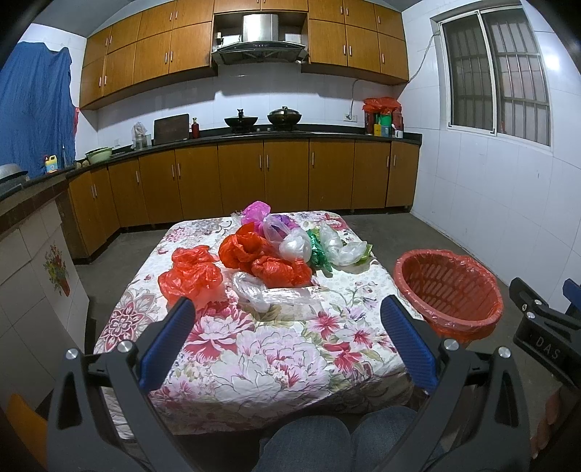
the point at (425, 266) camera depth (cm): 50.0
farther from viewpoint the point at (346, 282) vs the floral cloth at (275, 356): point at (346, 282)
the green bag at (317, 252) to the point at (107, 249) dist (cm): 202.0
